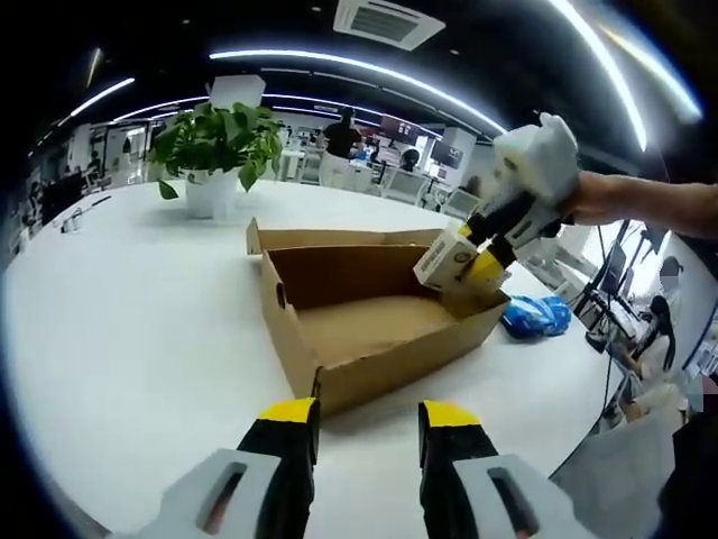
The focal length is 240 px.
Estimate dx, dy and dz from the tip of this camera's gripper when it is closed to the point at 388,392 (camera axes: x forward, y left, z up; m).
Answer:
(0.104, -0.023, -0.054)

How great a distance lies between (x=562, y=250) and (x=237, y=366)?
454.0 centimetres

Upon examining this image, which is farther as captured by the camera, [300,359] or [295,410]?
[300,359]

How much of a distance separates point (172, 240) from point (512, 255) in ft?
1.850

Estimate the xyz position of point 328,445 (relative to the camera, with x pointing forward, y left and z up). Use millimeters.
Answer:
(167, 35, -130)

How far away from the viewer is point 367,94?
12.627 ft

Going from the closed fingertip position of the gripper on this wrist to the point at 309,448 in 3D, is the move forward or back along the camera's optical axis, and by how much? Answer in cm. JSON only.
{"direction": "back", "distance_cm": 5.8}

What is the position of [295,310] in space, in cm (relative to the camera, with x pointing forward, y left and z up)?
(29.4, 9.5, -2.5)

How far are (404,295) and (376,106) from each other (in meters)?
5.922

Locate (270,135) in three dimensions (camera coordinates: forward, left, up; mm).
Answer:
(453, 243, 385)

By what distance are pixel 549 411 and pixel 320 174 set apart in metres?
2.978

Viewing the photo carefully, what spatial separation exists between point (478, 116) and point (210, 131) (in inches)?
182.28

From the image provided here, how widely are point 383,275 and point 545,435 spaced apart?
1.107 ft

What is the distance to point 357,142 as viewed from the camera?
2388 millimetres

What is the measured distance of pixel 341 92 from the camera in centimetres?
384.3

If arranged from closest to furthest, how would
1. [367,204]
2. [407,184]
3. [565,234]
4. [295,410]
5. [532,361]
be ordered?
[295,410]
[532,361]
[367,204]
[407,184]
[565,234]

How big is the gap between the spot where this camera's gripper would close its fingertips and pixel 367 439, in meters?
0.099

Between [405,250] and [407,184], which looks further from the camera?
[407,184]

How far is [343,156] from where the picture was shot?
96.03 inches

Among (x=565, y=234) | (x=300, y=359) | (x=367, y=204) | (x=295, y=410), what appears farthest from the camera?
(x=565, y=234)

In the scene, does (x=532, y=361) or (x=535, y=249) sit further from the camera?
(x=532, y=361)

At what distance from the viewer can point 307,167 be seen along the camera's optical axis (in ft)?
8.767

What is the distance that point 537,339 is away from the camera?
1.310 feet

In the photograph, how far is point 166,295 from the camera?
0.782 ft

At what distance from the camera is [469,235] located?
0.248m

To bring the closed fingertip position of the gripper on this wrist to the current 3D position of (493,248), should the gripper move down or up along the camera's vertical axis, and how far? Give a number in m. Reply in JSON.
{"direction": "up", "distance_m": 0.094}

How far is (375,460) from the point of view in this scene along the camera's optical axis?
0.539 feet
